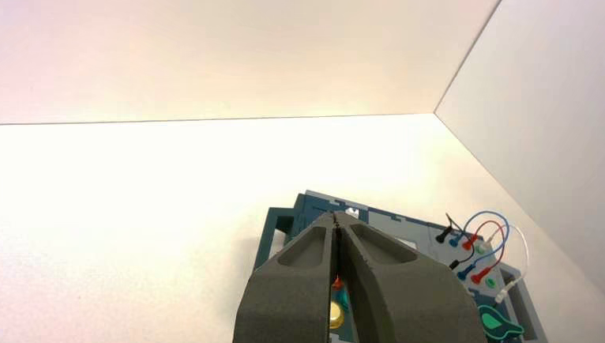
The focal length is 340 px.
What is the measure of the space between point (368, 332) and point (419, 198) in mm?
636

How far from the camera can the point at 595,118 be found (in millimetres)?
617

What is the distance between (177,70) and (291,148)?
25.8 centimetres

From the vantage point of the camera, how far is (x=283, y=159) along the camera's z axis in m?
0.679

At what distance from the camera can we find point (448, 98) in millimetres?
924

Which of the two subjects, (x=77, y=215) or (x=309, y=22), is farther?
(x=309, y=22)

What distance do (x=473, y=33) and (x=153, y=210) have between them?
800 millimetres

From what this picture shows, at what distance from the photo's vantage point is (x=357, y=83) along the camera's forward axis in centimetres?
78.1

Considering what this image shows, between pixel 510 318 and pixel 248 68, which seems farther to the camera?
pixel 248 68

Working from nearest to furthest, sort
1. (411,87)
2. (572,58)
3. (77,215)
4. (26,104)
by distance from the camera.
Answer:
1. (77,215)
2. (26,104)
3. (572,58)
4. (411,87)

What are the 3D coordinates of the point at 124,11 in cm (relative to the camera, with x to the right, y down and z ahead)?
(-26.2, -23.6, 50.3)

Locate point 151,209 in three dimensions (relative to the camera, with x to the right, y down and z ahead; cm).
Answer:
(-22.8, 5.8, 52.2)

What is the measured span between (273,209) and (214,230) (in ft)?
0.371

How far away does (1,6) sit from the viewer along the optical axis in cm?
45.0

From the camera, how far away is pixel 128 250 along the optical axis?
1.539 feet

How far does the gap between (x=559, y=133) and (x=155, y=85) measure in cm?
78.8

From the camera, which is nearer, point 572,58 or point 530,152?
point 572,58

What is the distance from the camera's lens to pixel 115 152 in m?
0.581

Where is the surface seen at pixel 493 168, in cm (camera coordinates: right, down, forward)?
(46.6, -0.7, 81.9)

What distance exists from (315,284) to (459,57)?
3.013 feet

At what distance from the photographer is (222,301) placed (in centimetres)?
45.3

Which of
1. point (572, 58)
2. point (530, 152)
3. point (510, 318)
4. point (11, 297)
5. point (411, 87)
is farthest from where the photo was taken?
point (411, 87)

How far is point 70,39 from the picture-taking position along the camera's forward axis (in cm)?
50.4
